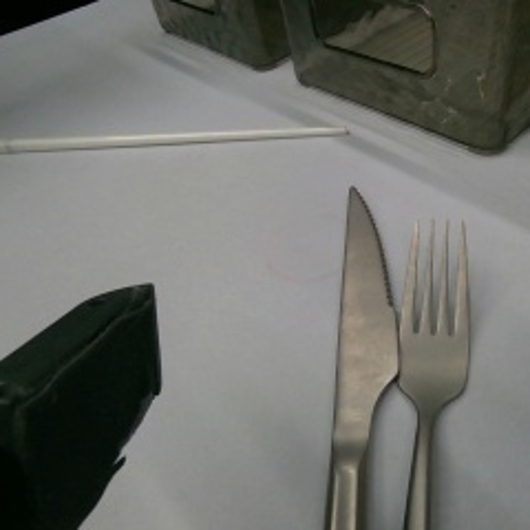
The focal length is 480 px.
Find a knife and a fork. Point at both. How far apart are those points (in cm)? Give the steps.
Knife: at (365, 369), depth ≈ 15.7 cm
Fork: at (433, 343), depth ≈ 16.0 cm
Offset in the image plane ≈ 2.4 cm
Depth offset = 16.0 - 15.7 = 0.3 cm
Straight-line distance = sqrt(offset in the image plane^2 + depth offset^2) = sqrt(2.4^2 + 0.3^2) = 2.4 cm
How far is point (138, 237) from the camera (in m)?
0.223
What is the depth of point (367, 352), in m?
0.161
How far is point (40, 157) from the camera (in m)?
0.287
